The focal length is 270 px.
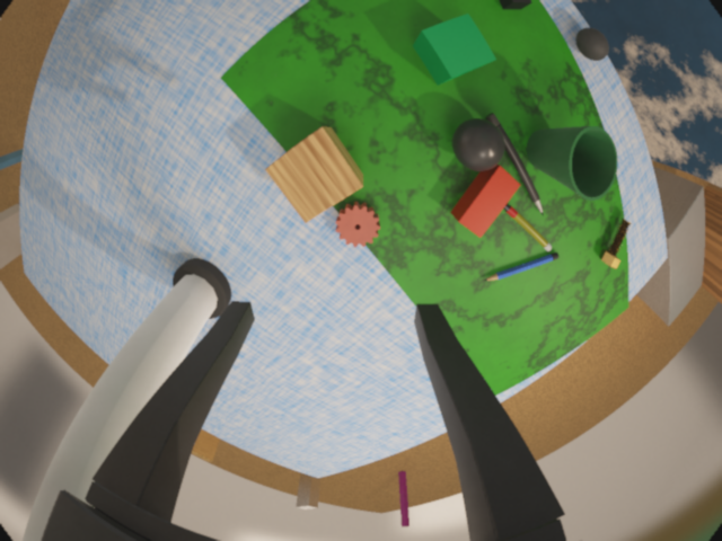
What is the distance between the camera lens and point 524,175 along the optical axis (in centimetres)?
25.3

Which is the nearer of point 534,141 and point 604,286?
point 534,141

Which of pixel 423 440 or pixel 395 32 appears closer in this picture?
pixel 395 32

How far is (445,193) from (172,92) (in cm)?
33.9

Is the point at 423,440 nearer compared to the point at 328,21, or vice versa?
the point at 328,21

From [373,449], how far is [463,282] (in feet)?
1.641

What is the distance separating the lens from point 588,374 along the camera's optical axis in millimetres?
1761

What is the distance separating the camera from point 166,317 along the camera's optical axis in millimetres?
237

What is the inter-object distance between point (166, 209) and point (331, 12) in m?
0.302

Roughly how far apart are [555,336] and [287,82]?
54.0cm

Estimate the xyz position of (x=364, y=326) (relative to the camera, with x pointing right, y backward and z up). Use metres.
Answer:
(0.005, -0.372, -0.077)

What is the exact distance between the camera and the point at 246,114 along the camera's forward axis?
0.782ft

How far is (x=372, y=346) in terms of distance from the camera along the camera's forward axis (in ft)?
1.285

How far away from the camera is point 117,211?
0.286 meters

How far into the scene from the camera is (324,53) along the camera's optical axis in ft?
0.684

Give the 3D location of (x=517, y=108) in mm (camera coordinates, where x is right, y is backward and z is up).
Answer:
(169, -226, 175)

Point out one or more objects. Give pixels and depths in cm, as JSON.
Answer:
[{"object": "pen", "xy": [527, 227], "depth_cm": 28.4}, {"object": "marker", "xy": [517, 162], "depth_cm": 24.7}, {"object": "cube", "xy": [316, 174], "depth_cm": 21.4}, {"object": "ball", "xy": [478, 144], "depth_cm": 20.6}, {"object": "cup", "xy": [587, 158], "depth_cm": 20.0}, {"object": "block", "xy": [485, 200], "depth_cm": 25.0}]

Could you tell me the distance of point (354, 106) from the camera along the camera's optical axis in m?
0.237
